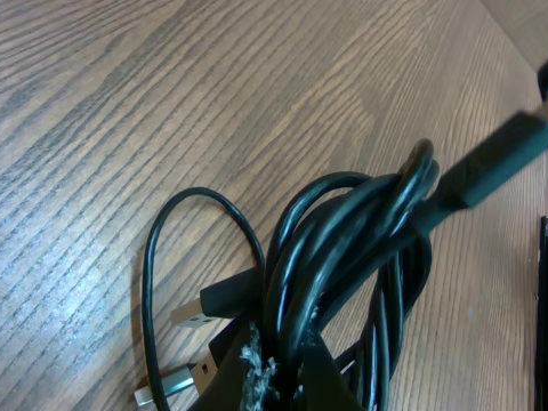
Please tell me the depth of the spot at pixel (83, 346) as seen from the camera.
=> Along the camera's viewing axis, the spot at pixel (83, 346) is 18.0 centimeters out.
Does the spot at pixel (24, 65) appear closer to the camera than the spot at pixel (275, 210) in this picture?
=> yes
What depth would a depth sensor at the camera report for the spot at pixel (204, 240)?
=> The camera is separated from the spot at pixel (204, 240) by 23.2 centimeters.
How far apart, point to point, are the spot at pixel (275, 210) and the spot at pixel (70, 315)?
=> The spot at pixel (70, 315) lies at a distance from the spot at pixel (275, 210) of about 14.2 centimeters.
